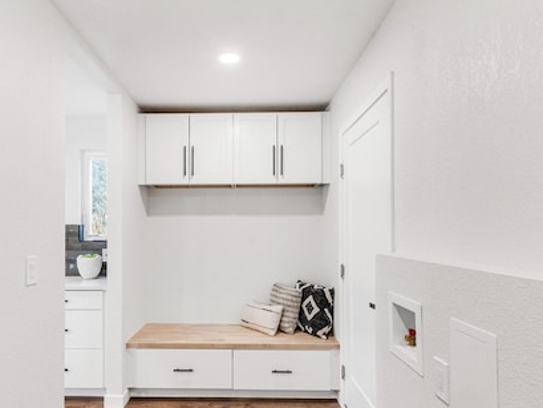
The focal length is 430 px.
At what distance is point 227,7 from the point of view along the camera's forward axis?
2136 millimetres

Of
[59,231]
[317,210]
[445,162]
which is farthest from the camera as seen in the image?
[317,210]

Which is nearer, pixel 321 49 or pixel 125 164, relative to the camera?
pixel 321 49

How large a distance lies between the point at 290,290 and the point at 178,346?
42.2 inches

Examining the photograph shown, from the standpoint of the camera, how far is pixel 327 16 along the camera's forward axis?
7.53 feet

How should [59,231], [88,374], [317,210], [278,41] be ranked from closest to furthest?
[59,231], [278,41], [88,374], [317,210]

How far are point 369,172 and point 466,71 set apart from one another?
120 centimetres

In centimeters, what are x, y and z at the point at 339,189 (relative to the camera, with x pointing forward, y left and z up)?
(340, -50, 11)

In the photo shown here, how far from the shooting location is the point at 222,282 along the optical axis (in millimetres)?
3991

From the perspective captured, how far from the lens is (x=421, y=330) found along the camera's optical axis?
1.57 meters

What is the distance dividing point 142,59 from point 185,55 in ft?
0.93

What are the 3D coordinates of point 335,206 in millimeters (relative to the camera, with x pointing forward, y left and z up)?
(3520, -493, -28)

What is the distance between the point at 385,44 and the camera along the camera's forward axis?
91.7 inches

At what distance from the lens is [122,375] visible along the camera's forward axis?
3154 millimetres

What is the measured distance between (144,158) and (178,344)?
161cm

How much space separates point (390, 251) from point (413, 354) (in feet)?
1.98

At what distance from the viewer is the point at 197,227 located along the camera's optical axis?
3.99 metres

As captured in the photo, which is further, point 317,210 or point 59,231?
point 317,210

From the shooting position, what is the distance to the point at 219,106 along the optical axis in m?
3.82

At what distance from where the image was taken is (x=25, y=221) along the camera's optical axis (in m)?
1.69

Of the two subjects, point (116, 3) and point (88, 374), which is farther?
point (88, 374)

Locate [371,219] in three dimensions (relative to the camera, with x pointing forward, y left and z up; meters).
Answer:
(2.65, -0.58, -0.10)

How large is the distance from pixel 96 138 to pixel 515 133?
3.82m
